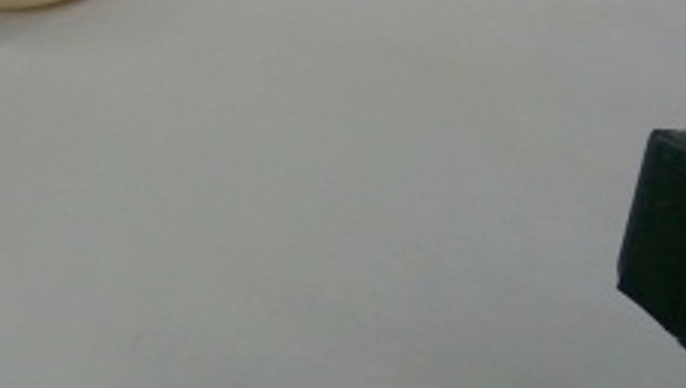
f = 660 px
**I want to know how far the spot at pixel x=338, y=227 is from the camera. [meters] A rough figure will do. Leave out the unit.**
0.21

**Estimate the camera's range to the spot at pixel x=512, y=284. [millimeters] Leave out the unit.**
193

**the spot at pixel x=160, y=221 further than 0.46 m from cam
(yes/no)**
no

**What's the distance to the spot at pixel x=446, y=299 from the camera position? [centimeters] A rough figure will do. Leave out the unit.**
19

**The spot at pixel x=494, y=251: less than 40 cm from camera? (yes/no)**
yes

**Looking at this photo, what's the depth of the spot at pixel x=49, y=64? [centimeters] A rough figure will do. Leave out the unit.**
29

